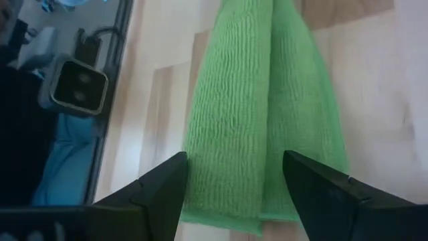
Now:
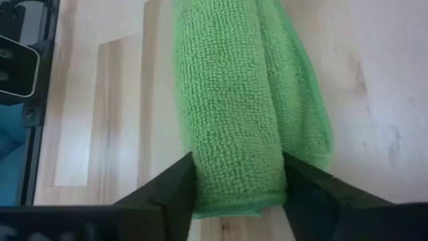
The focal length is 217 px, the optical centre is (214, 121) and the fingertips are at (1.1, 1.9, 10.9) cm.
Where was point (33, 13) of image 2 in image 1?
[107, 42]
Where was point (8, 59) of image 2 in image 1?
[86, 84]
